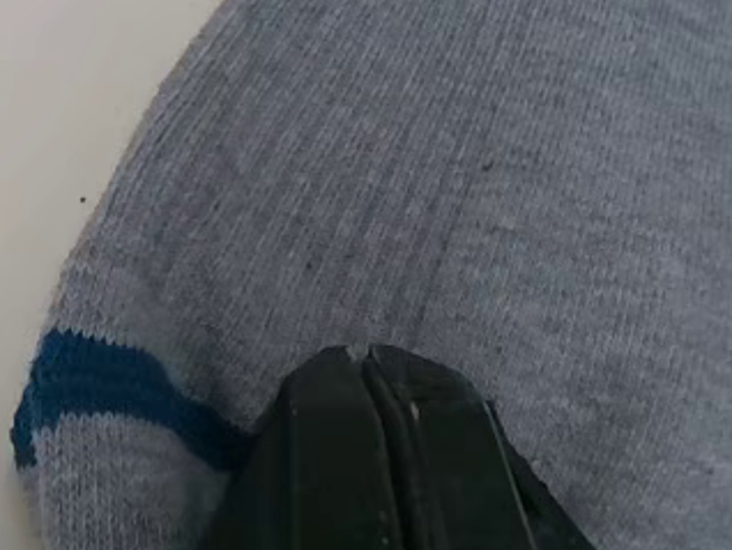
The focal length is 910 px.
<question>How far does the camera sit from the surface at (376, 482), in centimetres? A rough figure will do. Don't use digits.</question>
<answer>Seven centimetres.</answer>
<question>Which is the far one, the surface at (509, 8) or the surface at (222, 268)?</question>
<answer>The surface at (509, 8).</answer>
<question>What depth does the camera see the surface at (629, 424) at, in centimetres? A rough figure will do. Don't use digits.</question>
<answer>Nine centimetres.</answer>
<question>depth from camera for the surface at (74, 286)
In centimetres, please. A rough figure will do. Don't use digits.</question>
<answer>Nine centimetres.</answer>
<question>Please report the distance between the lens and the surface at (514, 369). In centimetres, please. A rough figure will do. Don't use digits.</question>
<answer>Ten centimetres.</answer>
